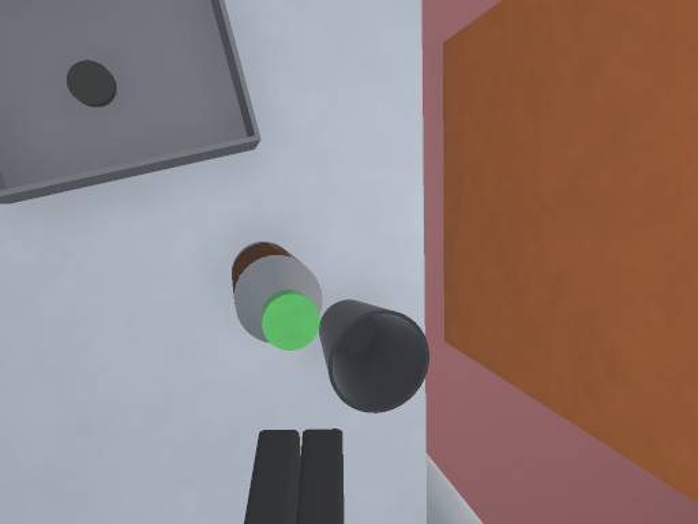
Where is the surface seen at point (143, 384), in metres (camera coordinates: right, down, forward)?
(-0.173, 0.103, 0.396)

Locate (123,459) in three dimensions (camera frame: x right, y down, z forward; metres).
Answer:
(-0.191, 0.167, 0.400)

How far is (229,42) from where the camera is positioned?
32.1 centimetres

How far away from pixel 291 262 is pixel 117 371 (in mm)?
206

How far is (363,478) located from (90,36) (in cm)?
44.6

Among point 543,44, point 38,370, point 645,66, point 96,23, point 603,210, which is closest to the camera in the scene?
point 96,23

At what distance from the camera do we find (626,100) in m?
0.642

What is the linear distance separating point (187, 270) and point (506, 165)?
716mm

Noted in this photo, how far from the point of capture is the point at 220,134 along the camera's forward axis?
38.4 centimetres

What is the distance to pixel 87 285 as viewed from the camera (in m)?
0.375

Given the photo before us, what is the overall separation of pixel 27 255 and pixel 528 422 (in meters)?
1.327

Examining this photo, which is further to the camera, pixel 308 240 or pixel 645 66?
pixel 645 66

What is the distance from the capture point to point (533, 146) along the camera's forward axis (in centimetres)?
83.7

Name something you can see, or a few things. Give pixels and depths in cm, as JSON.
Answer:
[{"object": "bin", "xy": [146, 107], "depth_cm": 36.7}, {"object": "cap", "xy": [92, 83], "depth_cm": 34.6}, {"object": "cup", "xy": [372, 355], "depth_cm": 42.3}, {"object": "bottle", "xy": [282, 309], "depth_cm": 24.1}]

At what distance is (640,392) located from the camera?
0.652m

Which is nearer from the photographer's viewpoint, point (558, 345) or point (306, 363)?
point (306, 363)

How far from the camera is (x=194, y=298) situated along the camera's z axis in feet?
1.305

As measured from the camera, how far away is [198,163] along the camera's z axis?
0.385 metres
